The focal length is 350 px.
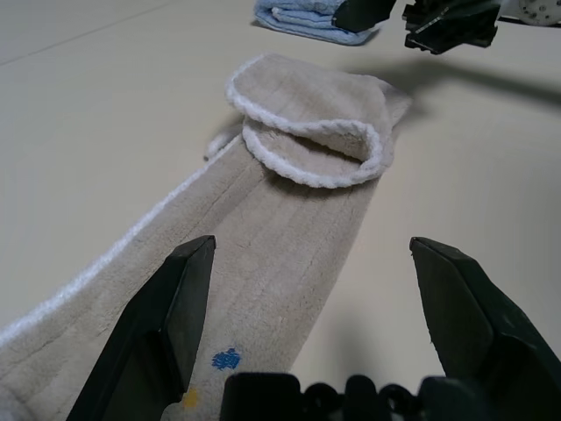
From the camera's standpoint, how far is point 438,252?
0.103 metres

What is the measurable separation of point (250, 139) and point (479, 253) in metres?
0.171

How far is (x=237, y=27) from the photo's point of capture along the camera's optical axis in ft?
1.625

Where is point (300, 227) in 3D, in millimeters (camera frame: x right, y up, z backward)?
(12, -9, -219)

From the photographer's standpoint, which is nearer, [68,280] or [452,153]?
[68,280]

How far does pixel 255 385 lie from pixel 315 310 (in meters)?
0.126

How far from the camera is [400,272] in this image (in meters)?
0.205

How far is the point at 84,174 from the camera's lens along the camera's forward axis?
255 millimetres

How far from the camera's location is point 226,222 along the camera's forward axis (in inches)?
8.65

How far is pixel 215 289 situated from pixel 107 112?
0.226 meters

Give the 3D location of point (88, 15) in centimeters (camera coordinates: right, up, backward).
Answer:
(-28.6, 29.5, -50.9)

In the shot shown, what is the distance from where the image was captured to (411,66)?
0.423 m

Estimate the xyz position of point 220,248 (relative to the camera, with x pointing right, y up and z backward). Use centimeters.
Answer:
(-3.5, -2.1, -20.4)

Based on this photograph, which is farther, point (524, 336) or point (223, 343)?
point (223, 343)

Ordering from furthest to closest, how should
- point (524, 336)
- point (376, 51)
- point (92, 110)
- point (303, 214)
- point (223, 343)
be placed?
point (376, 51) > point (92, 110) > point (303, 214) > point (223, 343) > point (524, 336)

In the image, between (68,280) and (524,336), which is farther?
(68,280)

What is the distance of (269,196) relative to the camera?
23.9cm

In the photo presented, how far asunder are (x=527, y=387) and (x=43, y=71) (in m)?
0.473

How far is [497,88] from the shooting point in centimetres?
38.9

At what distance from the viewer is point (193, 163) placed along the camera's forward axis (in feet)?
0.880

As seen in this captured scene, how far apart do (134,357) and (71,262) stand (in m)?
0.159

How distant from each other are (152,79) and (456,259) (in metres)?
0.365

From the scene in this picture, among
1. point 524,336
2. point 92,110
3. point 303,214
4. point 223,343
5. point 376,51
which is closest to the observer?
point 524,336
